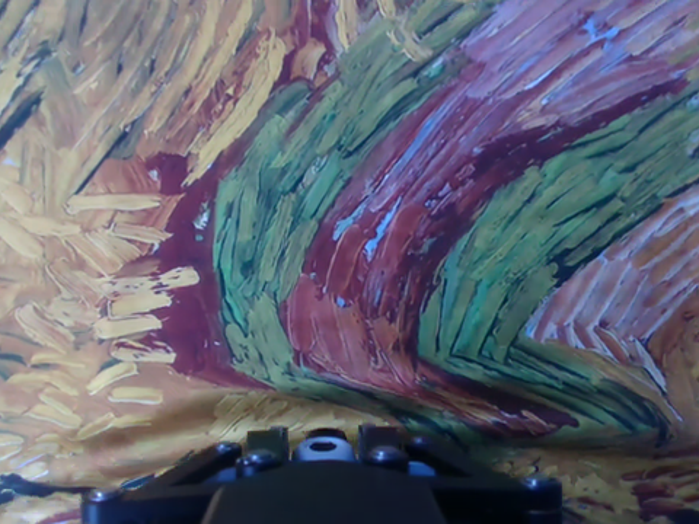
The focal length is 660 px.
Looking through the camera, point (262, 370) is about 411mm away.
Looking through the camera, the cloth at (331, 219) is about 407mm away.
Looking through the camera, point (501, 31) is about 401mm away.
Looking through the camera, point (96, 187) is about 404mm away.
